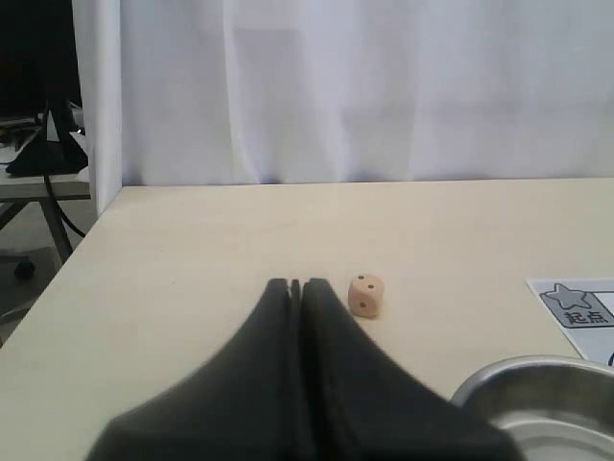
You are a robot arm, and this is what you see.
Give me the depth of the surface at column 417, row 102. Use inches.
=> 25.3 in
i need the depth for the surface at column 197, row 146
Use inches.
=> 26.1 in
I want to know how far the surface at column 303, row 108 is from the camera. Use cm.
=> 64.1 cm
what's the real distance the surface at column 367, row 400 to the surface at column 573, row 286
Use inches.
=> 19.1 in
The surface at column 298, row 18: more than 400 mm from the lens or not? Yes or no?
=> Yes
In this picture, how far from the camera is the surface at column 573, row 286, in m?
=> 0.473 m
